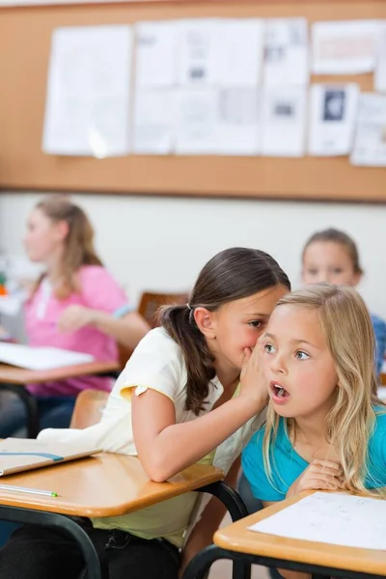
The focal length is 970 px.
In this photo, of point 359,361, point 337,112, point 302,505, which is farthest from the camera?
point 337,112

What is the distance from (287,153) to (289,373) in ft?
9.23

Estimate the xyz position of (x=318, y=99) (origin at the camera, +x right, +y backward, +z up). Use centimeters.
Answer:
(57, -441, 86)

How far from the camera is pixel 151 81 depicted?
471cm

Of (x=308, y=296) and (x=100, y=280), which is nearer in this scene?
(x=308, y=296)

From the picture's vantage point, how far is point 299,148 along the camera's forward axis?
14.5 feet

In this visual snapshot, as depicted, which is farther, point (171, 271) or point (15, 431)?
point (171, 271)

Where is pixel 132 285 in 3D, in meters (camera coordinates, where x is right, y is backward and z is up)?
(-0.30, -4.83, 0.02)

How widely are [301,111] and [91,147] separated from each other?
1.07m

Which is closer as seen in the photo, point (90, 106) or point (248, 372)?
point (248, 372)

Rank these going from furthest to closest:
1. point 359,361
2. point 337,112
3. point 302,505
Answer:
point 337,112 > point 359,361 > point 302,505

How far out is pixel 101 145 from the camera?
4.79 metres

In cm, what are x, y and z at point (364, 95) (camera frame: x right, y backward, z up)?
(76, -434, 87)

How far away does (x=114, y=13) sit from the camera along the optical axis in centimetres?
474

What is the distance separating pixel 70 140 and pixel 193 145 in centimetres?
65

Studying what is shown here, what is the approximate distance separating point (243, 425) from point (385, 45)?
2.78 metres

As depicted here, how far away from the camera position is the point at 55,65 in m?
4.89

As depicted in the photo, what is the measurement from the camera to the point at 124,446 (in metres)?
2.04

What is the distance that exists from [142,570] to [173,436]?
12.1 inches

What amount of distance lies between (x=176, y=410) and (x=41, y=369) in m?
1.11

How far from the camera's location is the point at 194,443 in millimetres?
1779

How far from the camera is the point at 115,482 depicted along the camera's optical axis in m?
1.71

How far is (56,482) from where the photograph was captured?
168 cm
